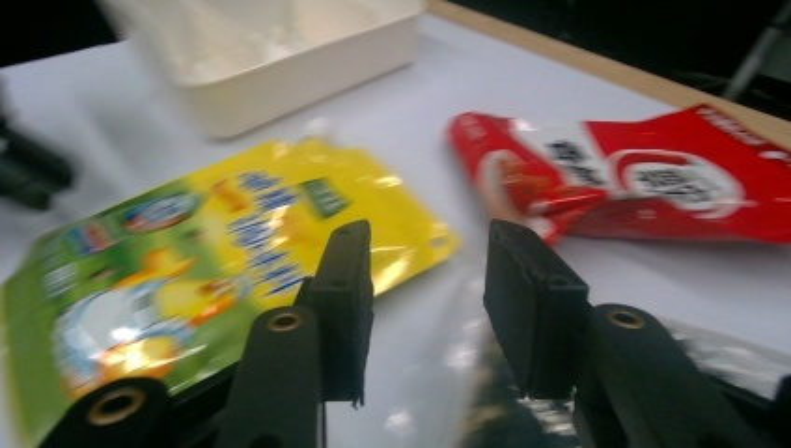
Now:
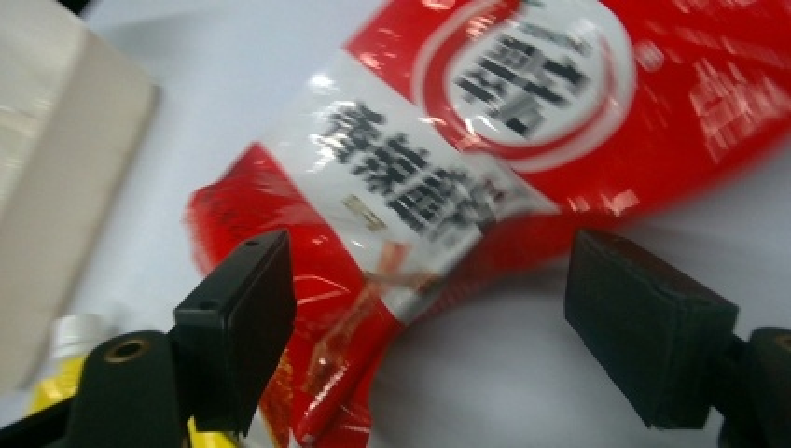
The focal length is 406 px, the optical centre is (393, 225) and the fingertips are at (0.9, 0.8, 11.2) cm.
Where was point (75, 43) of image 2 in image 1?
[405, 15]
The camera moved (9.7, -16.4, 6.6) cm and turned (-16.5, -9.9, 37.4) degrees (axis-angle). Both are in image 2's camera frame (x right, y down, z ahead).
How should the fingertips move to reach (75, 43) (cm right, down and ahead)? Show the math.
Same point in image 1: (405, 15)
Lens distortion: small
With the camera's turn undone = (405, 15) rotated by (16.5, 9.9, -37.4) degrees = (281, -129)
Shift in x = 281 - 75 = 206 px
Pixels from centre = 281 - 393 = -112 px
Depth = (focal length · move right - pixels from centre · move ahead) / shift = (406 · 9.7 - (-112) · 6.6) / 206 = (3938.2 - (-739.2)) / 206 = 4677.4 / 206 = 22.7 cm
Right of the camera ≈ -18.0 cm
Down from the camera ≈ -10.3 cm
From the fingertips = (right, down, depth) - fingertips = (-18.0, -10.3, 22.7) - (0.9, 0.8, 11.2) = (-18.9, -11.1, 11.5) cm
Between the fingers? no
